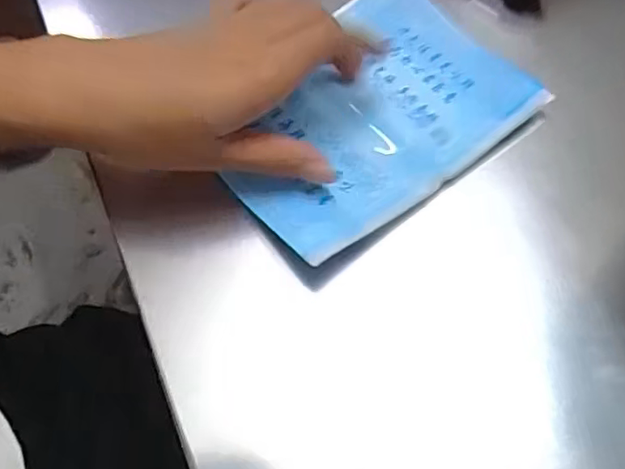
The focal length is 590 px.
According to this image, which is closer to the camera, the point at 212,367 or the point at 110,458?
the point at 110,458

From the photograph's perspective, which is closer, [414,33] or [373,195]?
[373,195]

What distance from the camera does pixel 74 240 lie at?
1170mm

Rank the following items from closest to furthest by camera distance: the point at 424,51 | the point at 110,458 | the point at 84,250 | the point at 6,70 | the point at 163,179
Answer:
the point at 6,70 → the point at 163,179 → the point at 424,51 → the point at 110,458 → the point at 84,250

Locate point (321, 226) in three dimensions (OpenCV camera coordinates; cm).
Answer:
(0.5, -0.4, 27.6)

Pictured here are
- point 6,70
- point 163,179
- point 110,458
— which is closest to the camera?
point 6,70

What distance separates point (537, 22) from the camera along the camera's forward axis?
0.351 m

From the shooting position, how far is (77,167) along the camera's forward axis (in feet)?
3.785

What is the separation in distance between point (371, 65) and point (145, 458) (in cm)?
31.1

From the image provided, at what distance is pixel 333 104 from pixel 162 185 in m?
0.099

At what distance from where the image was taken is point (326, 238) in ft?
0.881

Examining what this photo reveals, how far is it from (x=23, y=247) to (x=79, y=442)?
851mm

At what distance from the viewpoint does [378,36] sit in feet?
1.067

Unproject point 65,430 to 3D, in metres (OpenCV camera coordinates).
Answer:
(-0.165, 0.131, 0.422)

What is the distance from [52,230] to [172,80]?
1049 millimetres

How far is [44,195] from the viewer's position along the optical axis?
117.5cm

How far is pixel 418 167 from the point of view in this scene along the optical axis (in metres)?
0.295

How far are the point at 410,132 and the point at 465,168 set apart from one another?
0.118 ft

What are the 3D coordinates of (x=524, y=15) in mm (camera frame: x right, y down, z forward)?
(131, -135, 351)

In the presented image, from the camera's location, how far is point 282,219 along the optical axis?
278mm

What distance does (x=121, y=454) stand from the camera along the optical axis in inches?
16.91

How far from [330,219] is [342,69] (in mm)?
92
